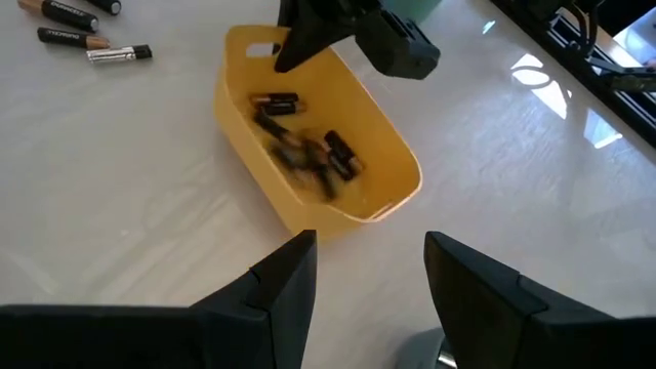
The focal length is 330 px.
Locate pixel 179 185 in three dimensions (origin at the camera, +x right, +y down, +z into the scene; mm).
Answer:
(-110, -2, 240)

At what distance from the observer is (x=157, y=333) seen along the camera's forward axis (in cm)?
3.5

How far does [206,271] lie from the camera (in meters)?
0.22

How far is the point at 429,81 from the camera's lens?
1.201 ft

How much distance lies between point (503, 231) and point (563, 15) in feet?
1.22

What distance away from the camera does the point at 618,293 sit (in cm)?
33.6

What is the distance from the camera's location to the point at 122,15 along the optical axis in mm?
277

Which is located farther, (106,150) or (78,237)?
(106,150)

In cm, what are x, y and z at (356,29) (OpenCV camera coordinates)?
(1.5, -9.2, 19.2)

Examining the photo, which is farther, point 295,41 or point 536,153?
point 536,153

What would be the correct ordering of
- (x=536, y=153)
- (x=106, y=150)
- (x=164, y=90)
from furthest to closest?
(x=536, y=153) > (x=164, y=90) > (x=106, y=150)

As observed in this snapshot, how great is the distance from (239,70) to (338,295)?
18.3 centimetres

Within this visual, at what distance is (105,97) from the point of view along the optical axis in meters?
0.25

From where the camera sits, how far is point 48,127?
0.743 feet

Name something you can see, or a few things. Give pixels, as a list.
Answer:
- orange tray [306, 209]

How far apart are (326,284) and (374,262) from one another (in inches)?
1.73

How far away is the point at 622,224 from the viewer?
379 millimetres

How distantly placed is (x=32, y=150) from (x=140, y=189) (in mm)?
72
